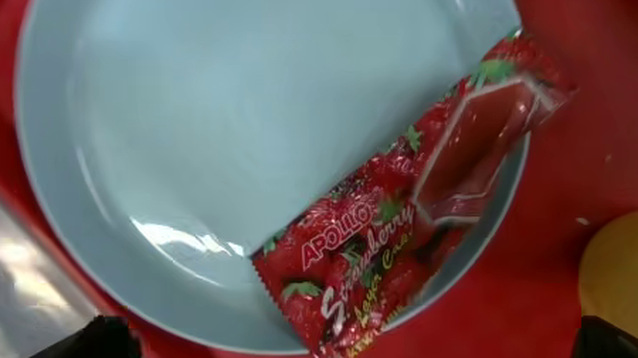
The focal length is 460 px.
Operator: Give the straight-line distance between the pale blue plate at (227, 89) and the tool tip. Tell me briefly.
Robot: I'd put it at 12.9 centimetres.
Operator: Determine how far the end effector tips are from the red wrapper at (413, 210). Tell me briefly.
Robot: About 8.0 centimetres.
